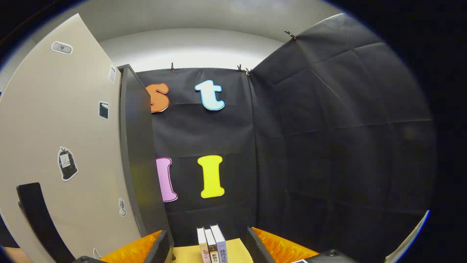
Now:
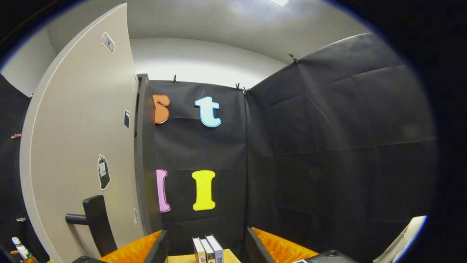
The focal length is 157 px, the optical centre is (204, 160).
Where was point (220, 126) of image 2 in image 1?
[224, 109]
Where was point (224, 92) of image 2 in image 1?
[226, 74]
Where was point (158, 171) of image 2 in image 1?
[160, 160]
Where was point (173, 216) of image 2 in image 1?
[180, 205]
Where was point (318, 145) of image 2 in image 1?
[329, 123]
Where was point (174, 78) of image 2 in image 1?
[171, 66]
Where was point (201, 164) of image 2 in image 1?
[207, 149]
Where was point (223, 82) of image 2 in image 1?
[224, 65]
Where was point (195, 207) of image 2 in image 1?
[203, 194]
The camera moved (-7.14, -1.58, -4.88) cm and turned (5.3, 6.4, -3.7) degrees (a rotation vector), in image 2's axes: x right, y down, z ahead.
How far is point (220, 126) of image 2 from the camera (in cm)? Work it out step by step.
Match in image 1: (224, 109)
Lens distortion: too large to triangulate
Depth ≈ 112.8 cm
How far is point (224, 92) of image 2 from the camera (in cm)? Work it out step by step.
Match in image 1: (226, 74)
Lens distortion: too large to triangulate
Depth ≈ 119.2 cm
